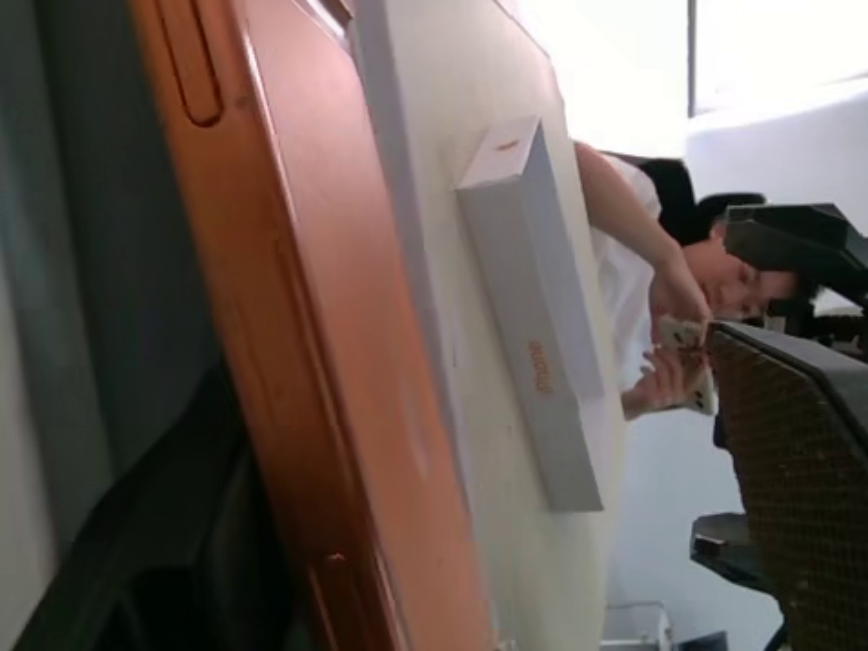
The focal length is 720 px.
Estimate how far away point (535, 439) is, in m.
0.358
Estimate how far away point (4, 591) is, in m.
0.075
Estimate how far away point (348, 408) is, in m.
0.064
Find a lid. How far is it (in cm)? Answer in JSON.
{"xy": [535, 308], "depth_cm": 32.8}
